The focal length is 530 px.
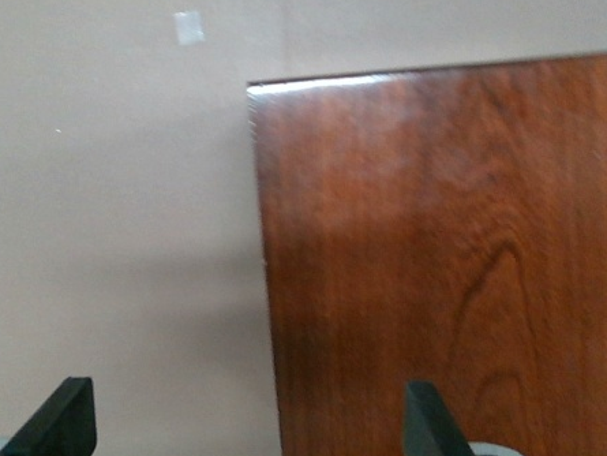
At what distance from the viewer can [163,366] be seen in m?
0.576

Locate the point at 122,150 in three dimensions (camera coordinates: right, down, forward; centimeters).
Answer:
(-18.6, -7.9, 52.6)

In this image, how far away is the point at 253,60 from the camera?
516 millimetres

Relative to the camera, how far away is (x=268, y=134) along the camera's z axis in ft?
1.062

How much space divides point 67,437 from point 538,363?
0.320 m

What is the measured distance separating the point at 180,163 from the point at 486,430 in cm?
36.1

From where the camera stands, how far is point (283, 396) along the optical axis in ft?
1.172

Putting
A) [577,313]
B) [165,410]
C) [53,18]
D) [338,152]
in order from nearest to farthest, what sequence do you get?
[338,152] < [577,313] < [53,18] < [165,410]

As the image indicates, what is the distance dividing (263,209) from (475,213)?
0.133 m

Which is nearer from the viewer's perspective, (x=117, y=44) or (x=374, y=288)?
(x=374, y=288)

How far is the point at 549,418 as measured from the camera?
0.372 meters

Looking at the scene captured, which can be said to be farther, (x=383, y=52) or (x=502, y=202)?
(x=383, y=52)

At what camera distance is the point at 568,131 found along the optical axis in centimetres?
33.4

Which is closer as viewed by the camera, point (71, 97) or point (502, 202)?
point (502, 202)

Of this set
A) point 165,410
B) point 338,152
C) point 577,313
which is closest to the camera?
point 338,152

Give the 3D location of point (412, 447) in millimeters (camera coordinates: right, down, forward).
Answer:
(30, 61, 149)

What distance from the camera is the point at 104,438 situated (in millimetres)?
589

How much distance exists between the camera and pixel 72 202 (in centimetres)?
53.4

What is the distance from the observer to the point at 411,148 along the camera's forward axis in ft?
1.085

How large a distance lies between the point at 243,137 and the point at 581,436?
37.6cm

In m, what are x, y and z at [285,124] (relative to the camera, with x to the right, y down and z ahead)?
(-0.011, -0.063, 0.324)

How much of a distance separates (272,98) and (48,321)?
397 mm

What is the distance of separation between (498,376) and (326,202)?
0.165 m
